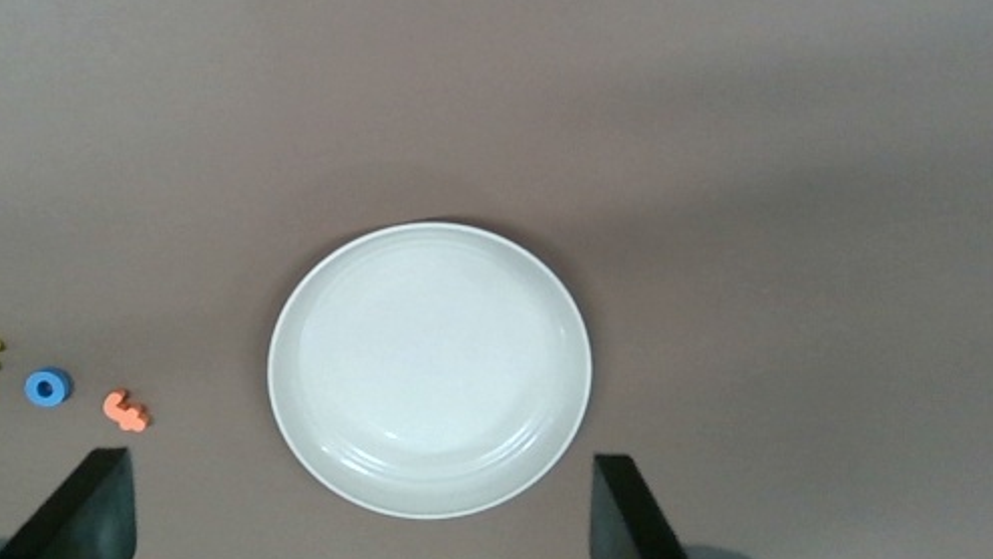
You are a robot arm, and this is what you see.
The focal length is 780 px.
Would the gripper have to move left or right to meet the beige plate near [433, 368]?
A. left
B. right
B
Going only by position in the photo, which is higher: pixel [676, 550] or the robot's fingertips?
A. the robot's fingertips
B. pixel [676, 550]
A
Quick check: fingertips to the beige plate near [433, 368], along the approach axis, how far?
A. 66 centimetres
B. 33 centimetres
B
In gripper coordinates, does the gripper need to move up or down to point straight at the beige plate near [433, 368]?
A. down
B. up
A
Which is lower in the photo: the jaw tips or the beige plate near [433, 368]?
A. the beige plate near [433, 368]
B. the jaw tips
B
